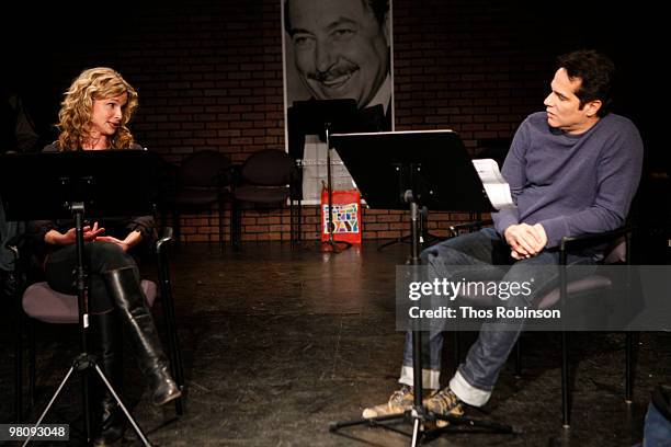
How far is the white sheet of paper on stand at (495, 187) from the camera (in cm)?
232.6
